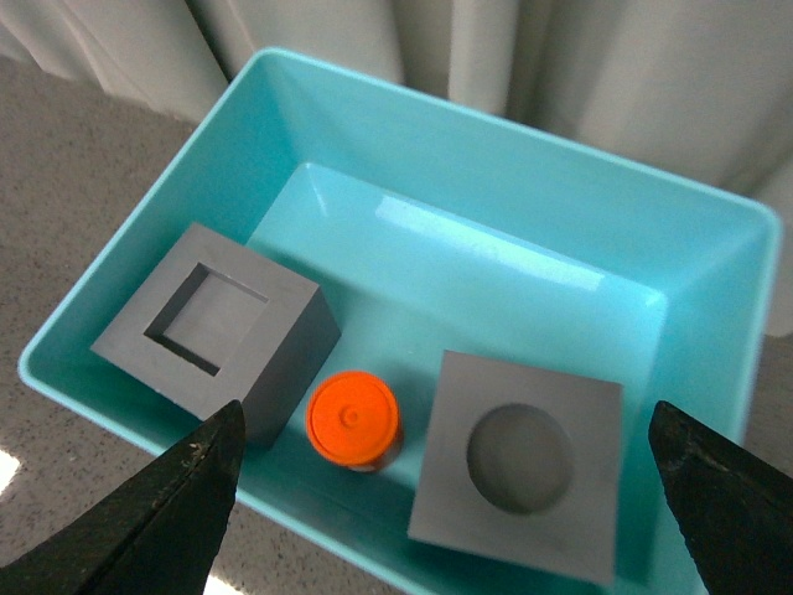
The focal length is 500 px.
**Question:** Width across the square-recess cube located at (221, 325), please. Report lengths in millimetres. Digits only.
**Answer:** 114

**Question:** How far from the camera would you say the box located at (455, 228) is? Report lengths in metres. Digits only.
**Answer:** 0.371

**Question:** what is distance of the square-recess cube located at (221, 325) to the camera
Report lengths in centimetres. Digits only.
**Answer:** 27.6

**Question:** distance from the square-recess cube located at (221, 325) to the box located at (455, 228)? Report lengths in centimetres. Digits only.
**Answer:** 18.4

